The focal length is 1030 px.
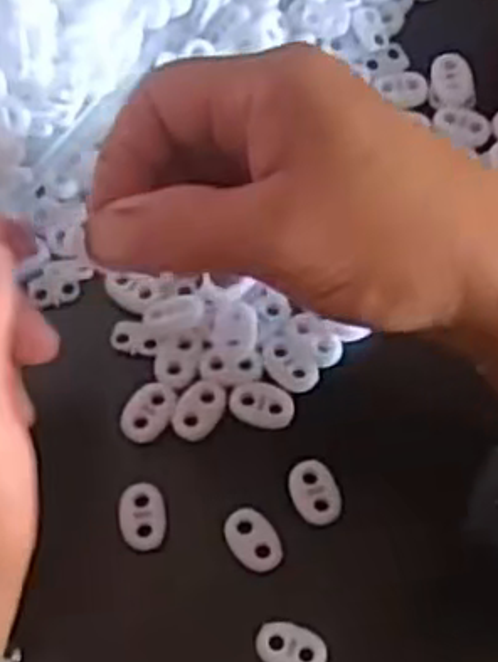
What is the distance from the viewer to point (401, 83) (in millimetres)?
413

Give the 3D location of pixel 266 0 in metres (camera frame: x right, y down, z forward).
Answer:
(0.007, -0.128, 0.412)

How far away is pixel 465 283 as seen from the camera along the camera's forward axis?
0.859ft

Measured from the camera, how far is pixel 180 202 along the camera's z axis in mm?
282

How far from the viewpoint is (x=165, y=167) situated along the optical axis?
0.31 metres

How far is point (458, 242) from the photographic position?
10.22 inches

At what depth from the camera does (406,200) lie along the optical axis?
259mm

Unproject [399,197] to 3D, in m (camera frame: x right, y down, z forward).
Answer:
(0.037, -0.033, 0.259)

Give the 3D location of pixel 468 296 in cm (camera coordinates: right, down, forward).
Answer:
(5.6, -0.9, 26.3)

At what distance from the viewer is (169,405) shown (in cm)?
36.0

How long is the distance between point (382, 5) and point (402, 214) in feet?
0.63

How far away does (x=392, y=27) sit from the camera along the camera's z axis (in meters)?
0.42

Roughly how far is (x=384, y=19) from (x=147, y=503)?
0.711 feet

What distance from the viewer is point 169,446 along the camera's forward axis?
14.27 inches
